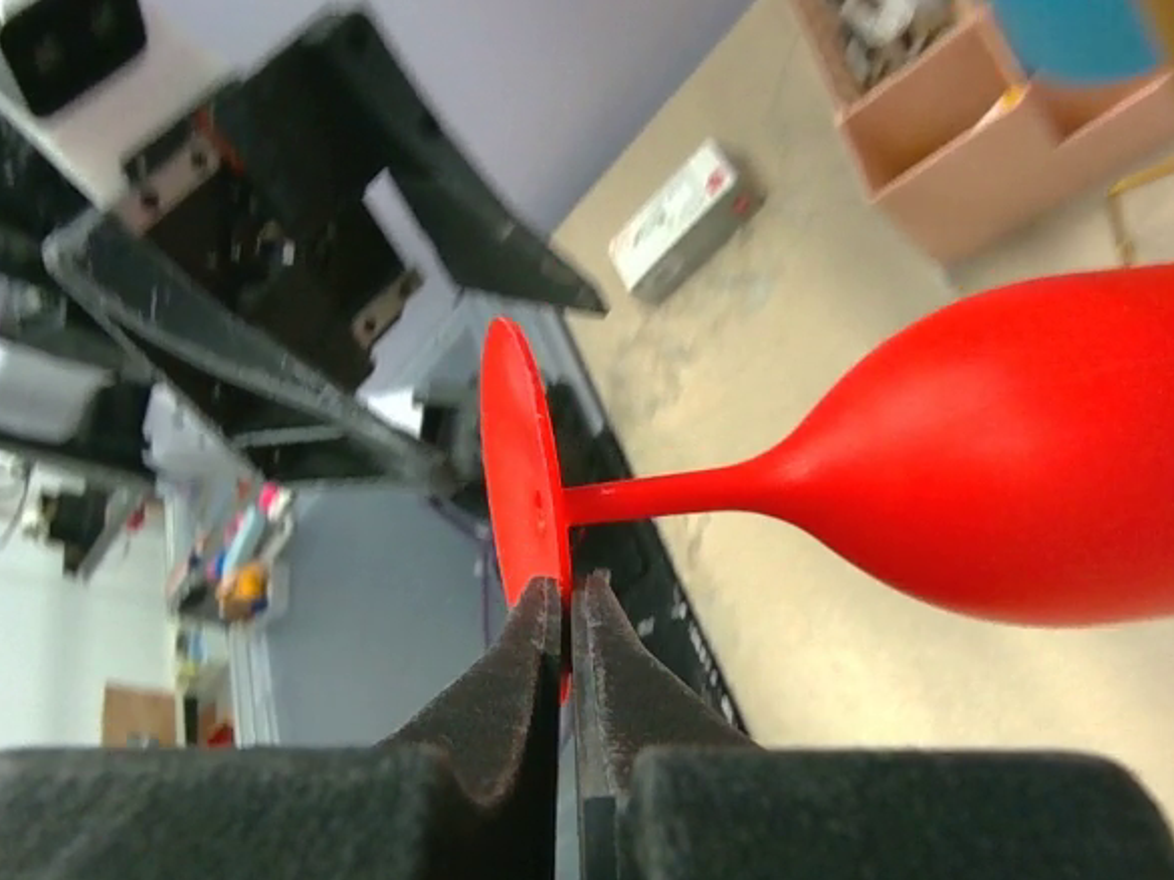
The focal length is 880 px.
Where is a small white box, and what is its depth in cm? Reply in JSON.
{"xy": [706, 201], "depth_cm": 61.7}
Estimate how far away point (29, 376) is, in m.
0.496
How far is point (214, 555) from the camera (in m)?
1.151
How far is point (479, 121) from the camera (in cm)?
72.6
